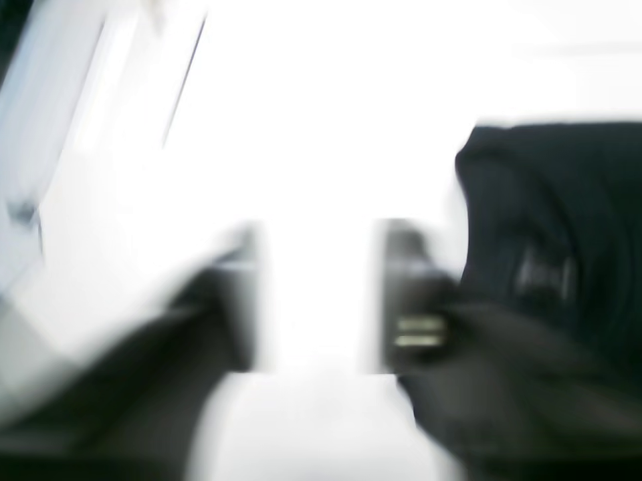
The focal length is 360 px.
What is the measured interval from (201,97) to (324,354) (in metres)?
0.34

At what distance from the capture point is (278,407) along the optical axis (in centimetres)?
29.1

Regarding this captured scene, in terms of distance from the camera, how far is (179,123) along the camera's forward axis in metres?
0.47

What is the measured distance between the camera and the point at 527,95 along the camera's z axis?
220 millimetres

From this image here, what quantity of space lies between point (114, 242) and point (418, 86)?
1.502 ft

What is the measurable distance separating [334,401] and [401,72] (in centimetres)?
25.2

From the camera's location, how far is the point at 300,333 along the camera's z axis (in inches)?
11.54

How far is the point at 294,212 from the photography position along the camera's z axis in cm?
32.2

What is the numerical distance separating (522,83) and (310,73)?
0.613 feet

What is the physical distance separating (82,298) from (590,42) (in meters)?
0.65

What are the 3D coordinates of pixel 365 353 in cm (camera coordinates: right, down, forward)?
(3.1, 7.9, 25.4)

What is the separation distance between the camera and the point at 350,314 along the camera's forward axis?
0.27 meters

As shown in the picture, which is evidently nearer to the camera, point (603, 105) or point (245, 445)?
point (603, 105)

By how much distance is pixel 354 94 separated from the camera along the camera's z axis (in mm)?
303

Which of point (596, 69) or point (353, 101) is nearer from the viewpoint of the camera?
point (596, 69)

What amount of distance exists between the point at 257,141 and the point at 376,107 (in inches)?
5.31

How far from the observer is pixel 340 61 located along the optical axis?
32.0 centimetres

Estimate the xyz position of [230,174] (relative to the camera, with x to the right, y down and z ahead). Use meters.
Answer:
(-0.095, -0.070, 0.385)

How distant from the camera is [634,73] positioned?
0.621 feet

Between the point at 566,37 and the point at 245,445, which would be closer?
the point at 566,37

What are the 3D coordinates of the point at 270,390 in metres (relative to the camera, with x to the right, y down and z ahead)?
(-0.042, 0.125, 0.300)
